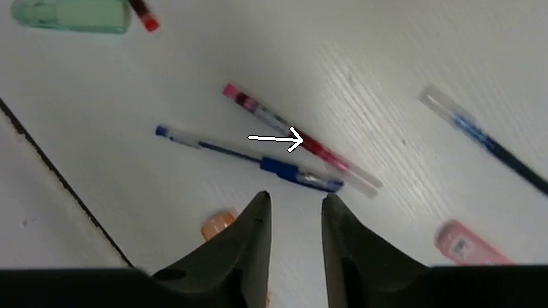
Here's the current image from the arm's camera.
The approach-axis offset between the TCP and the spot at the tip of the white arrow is 11.5cm.
